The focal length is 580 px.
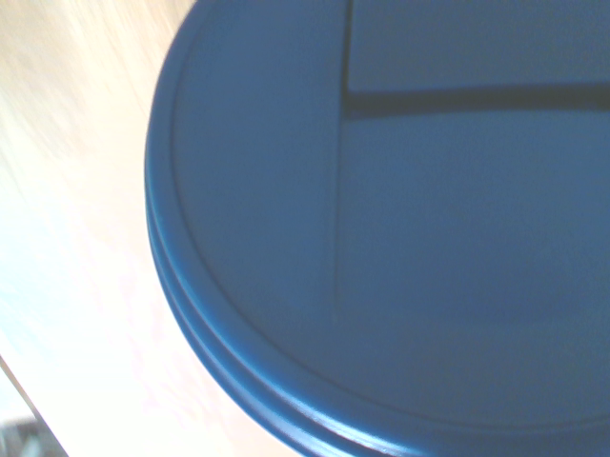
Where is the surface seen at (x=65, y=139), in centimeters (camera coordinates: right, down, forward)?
(-14.7, -5.1, 35.5)

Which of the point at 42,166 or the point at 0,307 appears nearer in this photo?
the point at 42,166

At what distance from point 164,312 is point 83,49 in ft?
0.684

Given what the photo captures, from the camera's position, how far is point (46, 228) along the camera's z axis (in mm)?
399

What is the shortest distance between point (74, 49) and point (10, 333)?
0.838 feet

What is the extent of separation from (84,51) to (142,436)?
375 mm

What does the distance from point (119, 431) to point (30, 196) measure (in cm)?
26.9

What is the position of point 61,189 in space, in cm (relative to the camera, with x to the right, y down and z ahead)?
(-15.9, -2.2, 37.9)

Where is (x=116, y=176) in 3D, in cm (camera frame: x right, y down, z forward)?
(-12.1, -3.0, 37.2)

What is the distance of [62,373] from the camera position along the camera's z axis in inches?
19.43

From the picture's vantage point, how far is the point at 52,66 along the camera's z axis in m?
0.328

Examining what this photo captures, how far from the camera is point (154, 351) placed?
0.477m

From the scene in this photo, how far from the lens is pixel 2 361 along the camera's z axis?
0.482 m

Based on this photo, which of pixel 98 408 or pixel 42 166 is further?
pixel 98 408

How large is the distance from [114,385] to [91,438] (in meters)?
0.090

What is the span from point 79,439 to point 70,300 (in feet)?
0.619

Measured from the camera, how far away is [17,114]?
0.345m

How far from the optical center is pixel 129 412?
52.7 cm

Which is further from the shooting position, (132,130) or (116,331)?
(116,331)

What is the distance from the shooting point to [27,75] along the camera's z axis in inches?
13.01

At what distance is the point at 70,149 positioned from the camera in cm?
36.0
